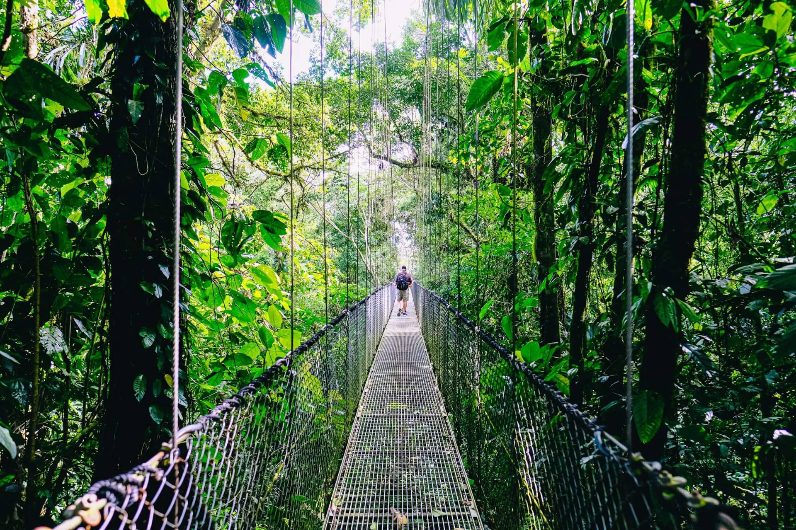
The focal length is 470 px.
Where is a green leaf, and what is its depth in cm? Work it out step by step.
Pixel: (647, 414)
Opposite edges: (646, 442), (649, 390)
Span in pixels = sqrt((649 - 646)^2 + (442 - 390)^2) = 52 px
Physical span ≈ 23.7 cm
Depth = focal length * physical span / span in pixels = 470 * 23.7 / 52 = 214.2 cm
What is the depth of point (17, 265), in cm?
289.2
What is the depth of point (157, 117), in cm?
286.6
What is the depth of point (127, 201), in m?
2.80
